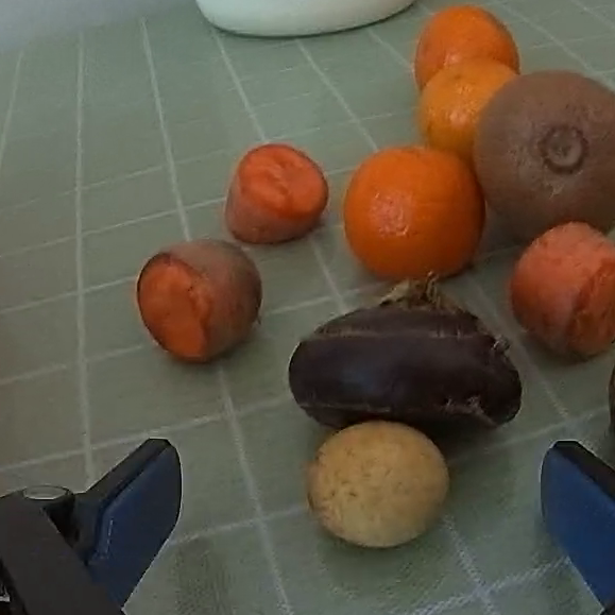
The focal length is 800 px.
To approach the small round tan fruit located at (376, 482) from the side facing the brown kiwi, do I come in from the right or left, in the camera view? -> right
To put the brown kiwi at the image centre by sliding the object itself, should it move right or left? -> left
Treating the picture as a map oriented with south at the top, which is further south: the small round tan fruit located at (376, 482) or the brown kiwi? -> the brown kiwi
